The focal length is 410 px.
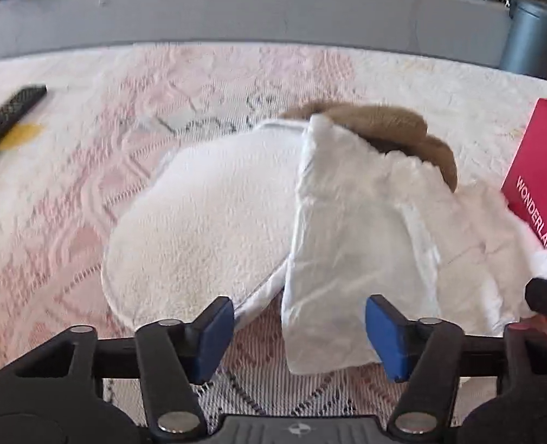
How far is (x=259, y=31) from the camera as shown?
1.59 meters

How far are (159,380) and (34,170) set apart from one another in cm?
33.9

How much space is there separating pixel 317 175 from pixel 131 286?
9.9cm

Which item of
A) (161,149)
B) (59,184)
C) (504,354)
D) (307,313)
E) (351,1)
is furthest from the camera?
(351,1)

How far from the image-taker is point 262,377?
212 millimetres

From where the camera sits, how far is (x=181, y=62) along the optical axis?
1.622ft

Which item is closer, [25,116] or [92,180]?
[92,180]

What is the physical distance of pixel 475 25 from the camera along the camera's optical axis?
148.3 centimetres

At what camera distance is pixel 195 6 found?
1.51 meters

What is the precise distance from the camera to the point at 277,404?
7.90 inches

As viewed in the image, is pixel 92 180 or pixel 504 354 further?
pixel 92 180

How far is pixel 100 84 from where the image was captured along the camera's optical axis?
452 mm

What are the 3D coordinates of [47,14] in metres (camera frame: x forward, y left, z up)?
(1.488, 1.072, 0.947)

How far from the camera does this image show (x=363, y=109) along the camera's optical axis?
22.7cm

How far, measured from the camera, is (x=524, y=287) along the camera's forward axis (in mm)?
189

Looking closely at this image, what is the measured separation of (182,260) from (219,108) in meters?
0.27

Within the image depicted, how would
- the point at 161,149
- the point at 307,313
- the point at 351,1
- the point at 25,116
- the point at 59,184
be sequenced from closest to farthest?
the point at 307,313
the point at 59,184
the point at 161,149
the point at 25,116
the point at 351,1

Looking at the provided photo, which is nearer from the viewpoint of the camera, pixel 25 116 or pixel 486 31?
pixel 25 116

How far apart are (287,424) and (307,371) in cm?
10.7

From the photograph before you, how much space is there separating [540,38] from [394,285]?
174.4cm

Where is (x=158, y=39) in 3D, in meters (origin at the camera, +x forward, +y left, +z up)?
(1.616, 0.522, 0.802)

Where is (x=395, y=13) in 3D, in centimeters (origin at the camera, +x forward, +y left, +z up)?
(150.0, -50.8, 88.7)

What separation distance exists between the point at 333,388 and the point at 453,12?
1.76 meters
